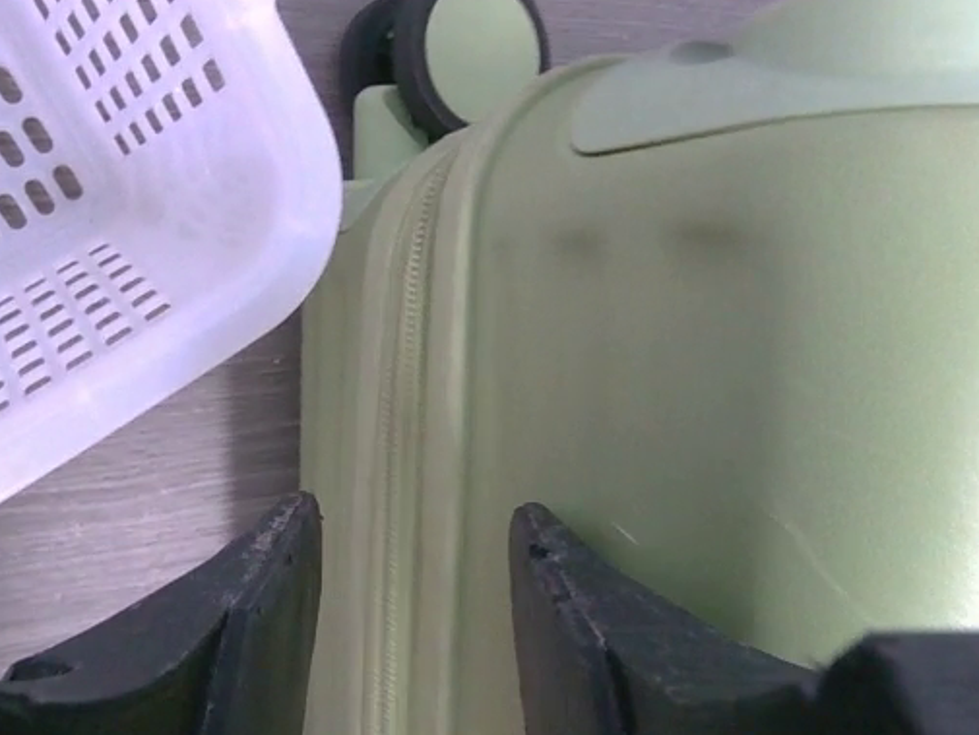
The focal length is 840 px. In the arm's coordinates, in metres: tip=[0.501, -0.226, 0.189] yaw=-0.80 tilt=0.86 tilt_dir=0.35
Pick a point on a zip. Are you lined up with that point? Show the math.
Zip: pixel (402, 381)
Going straight down, the gripper lands at: (222, 417)
Offset right in the image ≈ 0.008 m
Offset up in the image ≈ 0.021 m
Image right, in the arm's axes = (cos(yaw), sin(yaw)) = (cos(-0.80), sin(-0.80)) = (0.697, -0.717)
Image up, in the arm's axes = (-sin(yaw), cos(yaw)) = (0.717, 0.697)
Move = offset right × image right + offset up × image up = 0.008 × (0.697, -0.717) + 0.021 × (0.717, 0.697) = (0.021, 0.009) m
Target = tip + move = (0.501, -0.226) + (0.021, 0.009) = (0.522, -0.217) m
Distance to move = √(0.021² + 0.009²) = 0.023 m
Lined up (within 0.02 m)? 0.023 ≥ 0.02, so no
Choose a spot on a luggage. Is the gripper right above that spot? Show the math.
Luggage: pixel (789, 307)
Going straight down, the gripper lands at: (222, 417)
Offset right in the image ≈ 0.026 m
Offset up in the image ≈ 0.036 m
Image right, in the arm's axes = (cos(yaw), sin(yaw)) = (cos(-0.80), sin(-0.80)) = (0.697, -0.717)
Image up, in the arm's axes = (-sin(yaw), cos(yaw)) = (0.717, 0.697)
Move = offset right × image right + offset up × image up = 0.026 × (0.697, -0.717) + 0.036 × (0.717, 0.697) = (0.044, 0.006) m
Target = tip + move = (0.501, -0.226) + (0.044, 0.006) = (0.545, -0.220) m
Distance to move = √(0.044² + 0.006²) = 0.044 m
Lined up (within 0.02 m)? 0.044 ≥ 0.02, so no
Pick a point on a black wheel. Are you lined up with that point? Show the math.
Black wheel: pixel (472, 37)
Going straight down, the gripper lands at: (222, 417)
Offset right in the image ≈ 0.074 m
Offset up in the image ≈ 0.125 m
Image right, in the arm's axes = (cos(yaw), sin(yaw)) = (cos(-0.80), sin(-0.80)) = (0.697, -0.717)
Image up, in the arm's axes = (-sin(yaw), cos(yaw)) = (0.717, 0.697)
Move = offset right × image right + offset up × image up = 0.074 × (0.697, -0.717) + 0.125 × (0.717, 0.697) = (0.141, 0.034) m
Target = tip + move = (0.501, -0.226) + (0.141, 0.034) = (0.642, -0.192) m
Distance to move = √(0.141² + 0.034²) = 0.145 m
Lined up (within 0.02 m)? 0.145 ≥ 0.02, so no
